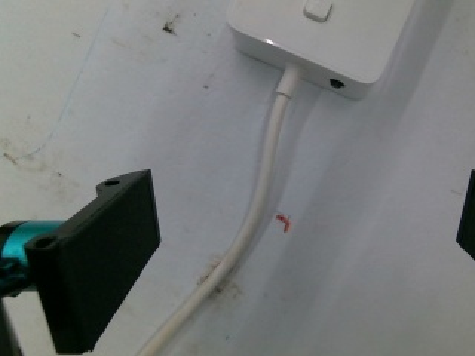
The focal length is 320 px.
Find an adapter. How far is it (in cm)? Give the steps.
Pixel: (334, 36)
Endpoints: (239, 49), (392, 49)
Size in the image = 392 - 239 = 153 px
Physical size ≈ 8.3 cm
Depth = focal length × physical size / size in the image = 320 × 8.3 / 153 = 17.4 cm
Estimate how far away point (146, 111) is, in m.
0.195
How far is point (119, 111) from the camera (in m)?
0.195
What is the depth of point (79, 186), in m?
0.195
